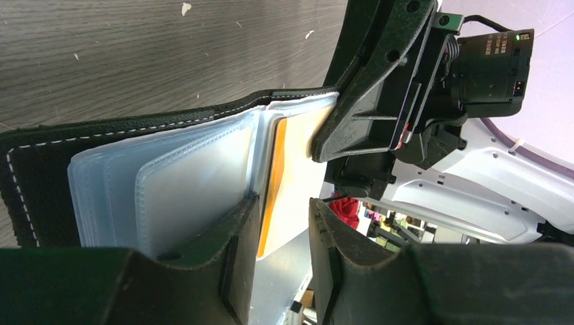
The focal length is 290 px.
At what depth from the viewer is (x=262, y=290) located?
515 millimetres

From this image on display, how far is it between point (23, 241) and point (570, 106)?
772 millimetres

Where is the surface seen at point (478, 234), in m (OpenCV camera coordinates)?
(0.269, 0.098, 0.405)

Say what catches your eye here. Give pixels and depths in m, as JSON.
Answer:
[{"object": "card", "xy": [298, 168], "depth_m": 0.163}, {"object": "holder", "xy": [135, 128], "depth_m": 0.093}]

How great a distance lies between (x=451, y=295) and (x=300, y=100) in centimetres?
12.2

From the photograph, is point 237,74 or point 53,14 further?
point 237,74

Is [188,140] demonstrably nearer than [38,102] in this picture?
Yes

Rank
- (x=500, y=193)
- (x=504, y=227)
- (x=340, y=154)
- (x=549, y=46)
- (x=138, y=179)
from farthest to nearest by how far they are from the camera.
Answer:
(x=549, y=46), (x=504, y=227), (x=500, y=193), (x=340, y=154), (x=138, y=179)

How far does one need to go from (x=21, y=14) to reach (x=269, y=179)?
0.128 metres

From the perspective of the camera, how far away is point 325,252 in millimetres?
75

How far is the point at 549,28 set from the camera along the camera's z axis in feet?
1.649

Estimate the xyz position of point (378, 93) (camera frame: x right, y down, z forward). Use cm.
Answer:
(6.2, -4.8, 19.7)

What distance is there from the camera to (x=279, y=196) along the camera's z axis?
0.158m

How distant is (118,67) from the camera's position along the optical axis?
0.168m

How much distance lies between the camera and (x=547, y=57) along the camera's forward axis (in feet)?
1.711

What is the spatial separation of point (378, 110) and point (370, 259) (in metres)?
0.180

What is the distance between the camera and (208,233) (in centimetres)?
9.2

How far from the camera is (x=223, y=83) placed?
260mm
